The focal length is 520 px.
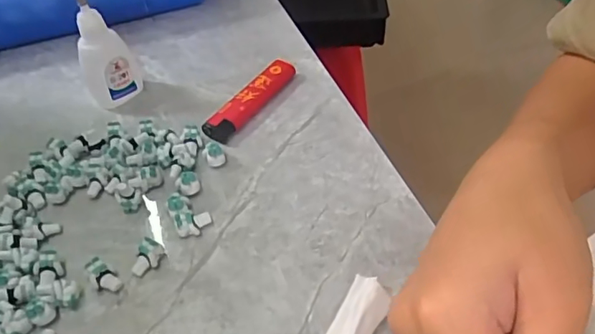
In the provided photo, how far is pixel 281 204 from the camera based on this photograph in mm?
294

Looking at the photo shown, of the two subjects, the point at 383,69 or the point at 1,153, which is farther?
the point at 383,69

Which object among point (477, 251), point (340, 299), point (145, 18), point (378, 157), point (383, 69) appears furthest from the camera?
point (383, 69)

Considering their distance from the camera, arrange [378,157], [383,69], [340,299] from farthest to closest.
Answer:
1. [383,69]
2. [378,157]
3. [340,299]

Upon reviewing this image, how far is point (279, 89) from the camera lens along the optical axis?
14.05 inches

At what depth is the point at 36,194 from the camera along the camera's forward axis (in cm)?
30.3

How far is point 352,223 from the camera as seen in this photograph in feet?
0.925

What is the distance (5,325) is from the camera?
0.246m

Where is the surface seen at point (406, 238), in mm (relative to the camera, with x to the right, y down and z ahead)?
(57, 37, 273)

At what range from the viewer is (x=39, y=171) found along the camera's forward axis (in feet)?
1.045

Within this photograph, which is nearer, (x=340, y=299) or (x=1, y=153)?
(x=340, y=299)

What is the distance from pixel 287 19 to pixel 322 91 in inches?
3.63

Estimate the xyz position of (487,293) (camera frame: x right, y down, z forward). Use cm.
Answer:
(6.1, 4.1, 16.8)

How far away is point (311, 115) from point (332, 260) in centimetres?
11.0

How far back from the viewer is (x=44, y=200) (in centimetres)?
30.4

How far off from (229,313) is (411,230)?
0.103 m

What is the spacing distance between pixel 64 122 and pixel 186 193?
4.79 inches

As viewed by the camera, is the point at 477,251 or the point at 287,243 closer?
the point at 477,251

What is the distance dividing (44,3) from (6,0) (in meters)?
0.026

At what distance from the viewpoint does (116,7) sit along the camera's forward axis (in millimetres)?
418

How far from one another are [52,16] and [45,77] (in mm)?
53

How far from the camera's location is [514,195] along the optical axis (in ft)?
0.644

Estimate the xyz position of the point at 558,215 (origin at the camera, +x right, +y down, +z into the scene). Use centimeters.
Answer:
(9.2, 1.7, 18.5)
